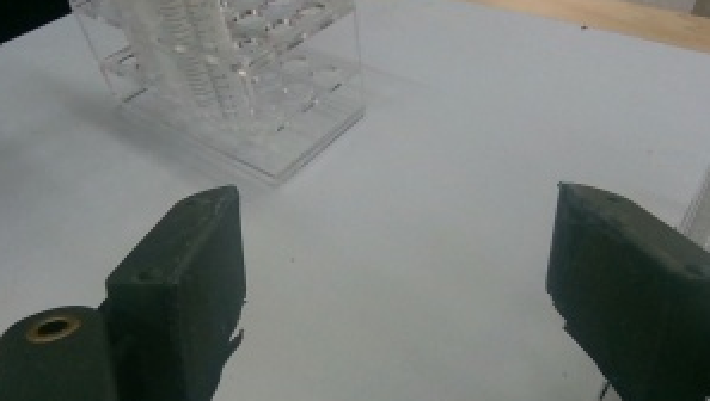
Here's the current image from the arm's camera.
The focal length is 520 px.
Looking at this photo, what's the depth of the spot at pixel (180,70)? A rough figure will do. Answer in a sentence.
The depth is 29cm.
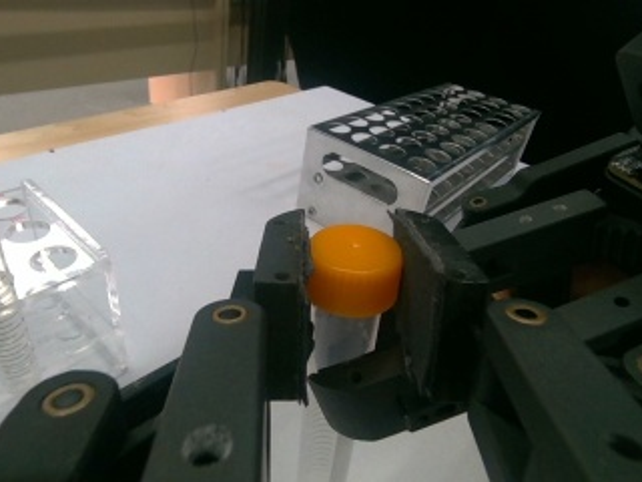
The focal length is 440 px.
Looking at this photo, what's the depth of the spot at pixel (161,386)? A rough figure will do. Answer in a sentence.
The depth is 7cm.
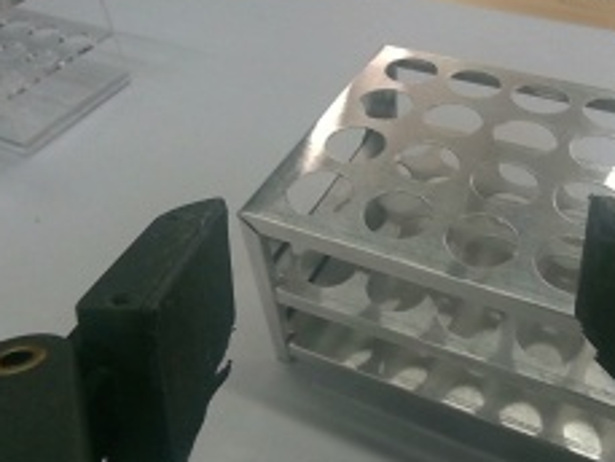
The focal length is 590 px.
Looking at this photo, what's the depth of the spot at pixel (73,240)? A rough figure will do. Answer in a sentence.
The depth is 27cm.
